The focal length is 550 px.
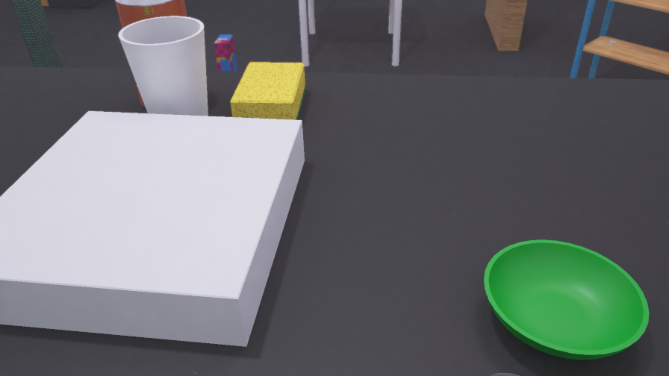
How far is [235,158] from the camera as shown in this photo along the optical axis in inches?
17.42

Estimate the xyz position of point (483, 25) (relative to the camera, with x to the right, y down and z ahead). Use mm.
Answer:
(726, -792, 2697)

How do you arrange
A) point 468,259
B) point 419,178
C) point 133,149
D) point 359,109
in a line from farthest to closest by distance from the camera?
point 359,109 → point 419,178 → point 133,149 → point 468,259

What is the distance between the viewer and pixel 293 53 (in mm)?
2462

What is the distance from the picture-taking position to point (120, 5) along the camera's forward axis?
0.539 meters

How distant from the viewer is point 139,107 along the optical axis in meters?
0.614

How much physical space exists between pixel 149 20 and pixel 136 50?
0.064 meters

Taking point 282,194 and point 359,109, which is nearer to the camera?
point 282,194

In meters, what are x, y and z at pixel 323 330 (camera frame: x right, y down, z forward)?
(-0.007, 0.092, 0.355)

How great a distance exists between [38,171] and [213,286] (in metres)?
0.203

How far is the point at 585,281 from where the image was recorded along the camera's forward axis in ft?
1.220

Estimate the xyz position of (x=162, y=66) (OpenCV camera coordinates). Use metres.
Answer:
(-0.153, -0.108, 0.492)

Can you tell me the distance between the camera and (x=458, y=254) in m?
0.410

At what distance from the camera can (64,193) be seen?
0.408 m

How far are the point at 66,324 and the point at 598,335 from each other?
0.335 metres

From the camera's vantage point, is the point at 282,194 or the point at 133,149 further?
the point at 133,149

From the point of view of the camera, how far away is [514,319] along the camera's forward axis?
352 mm

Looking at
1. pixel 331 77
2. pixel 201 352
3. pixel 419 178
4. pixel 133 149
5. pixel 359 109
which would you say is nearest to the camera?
pixel 201 352

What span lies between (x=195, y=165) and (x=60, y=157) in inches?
4.48

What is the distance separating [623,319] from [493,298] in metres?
0.079

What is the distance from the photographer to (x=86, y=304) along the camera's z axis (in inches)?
13.39

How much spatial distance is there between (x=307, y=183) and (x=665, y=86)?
439 millimetres

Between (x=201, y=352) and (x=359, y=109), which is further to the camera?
(x=359, y=109)
